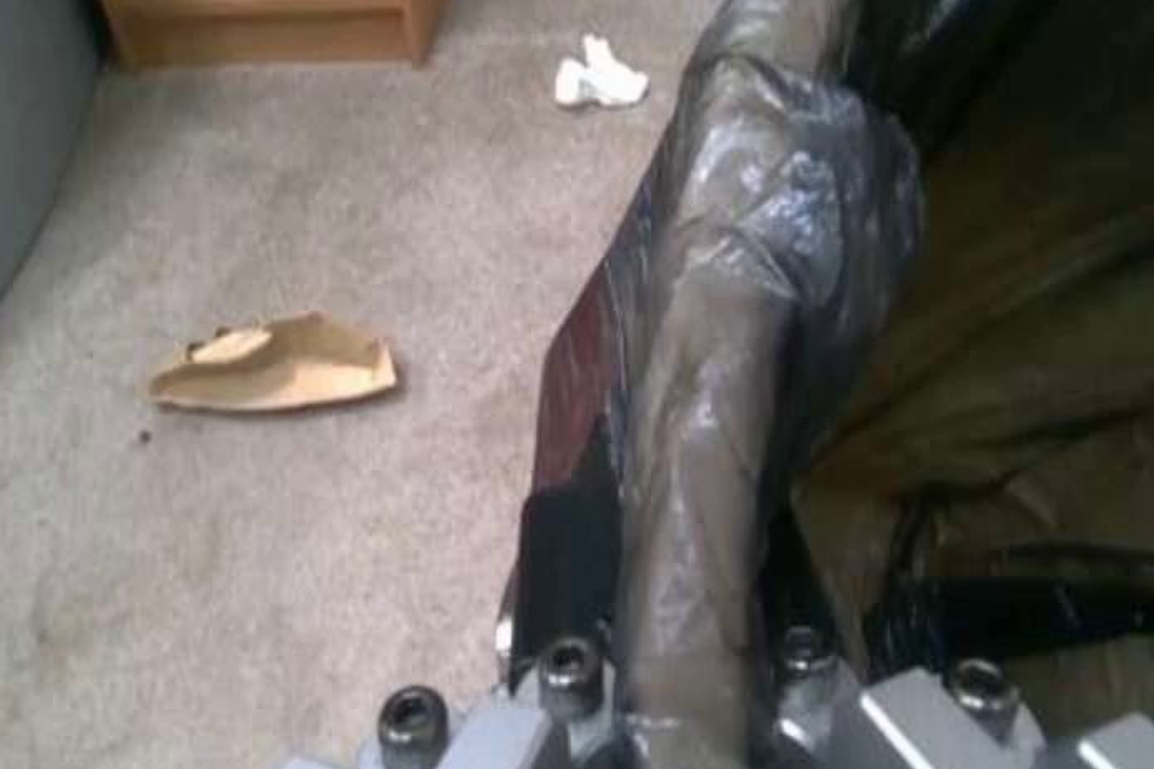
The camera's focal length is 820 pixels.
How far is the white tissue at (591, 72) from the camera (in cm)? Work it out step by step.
Actual size ~ 10.2 cm
Edges: (557, 72), (643, 72)
Size in pixels = 643 - 557 = 86 px
Distance from the camera = focal length * actual size / size in pixels = 820 * 10.2 / 86 = 97.3 cm
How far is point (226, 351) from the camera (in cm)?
71.1
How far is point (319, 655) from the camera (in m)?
0.623
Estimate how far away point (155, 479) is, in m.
0.728
